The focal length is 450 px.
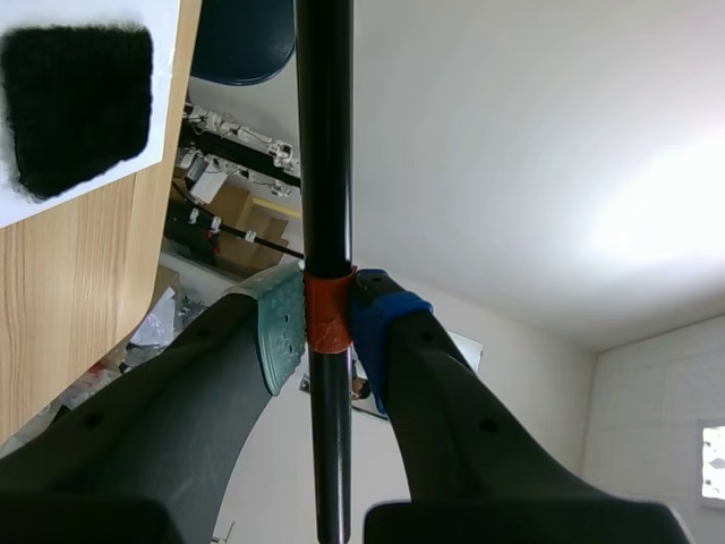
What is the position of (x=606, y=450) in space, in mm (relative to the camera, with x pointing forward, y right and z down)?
(2264, 1225, 935)

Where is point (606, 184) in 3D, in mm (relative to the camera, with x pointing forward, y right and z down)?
(1439, 776, -279)

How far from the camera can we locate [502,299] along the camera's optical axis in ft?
7.788

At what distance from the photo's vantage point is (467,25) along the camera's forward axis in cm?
112.7

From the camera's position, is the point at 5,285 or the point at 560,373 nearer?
the point at 5,285

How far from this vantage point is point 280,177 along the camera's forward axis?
5.672 feet

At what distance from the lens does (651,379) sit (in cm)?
213.3

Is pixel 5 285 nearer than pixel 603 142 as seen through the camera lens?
Yes

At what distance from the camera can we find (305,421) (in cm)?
221.8

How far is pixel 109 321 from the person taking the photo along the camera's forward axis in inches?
19.18

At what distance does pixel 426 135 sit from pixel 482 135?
0.188 m

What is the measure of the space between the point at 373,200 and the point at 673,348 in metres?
1.573

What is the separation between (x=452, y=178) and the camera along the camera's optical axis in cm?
166.4

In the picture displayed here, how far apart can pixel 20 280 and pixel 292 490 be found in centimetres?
206.9

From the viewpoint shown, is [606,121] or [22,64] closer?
[22,64]

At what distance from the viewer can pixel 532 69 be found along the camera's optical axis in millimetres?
1176

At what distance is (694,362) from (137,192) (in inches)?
89.75

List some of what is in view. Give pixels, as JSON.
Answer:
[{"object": "rod", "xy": [323, 135]}]
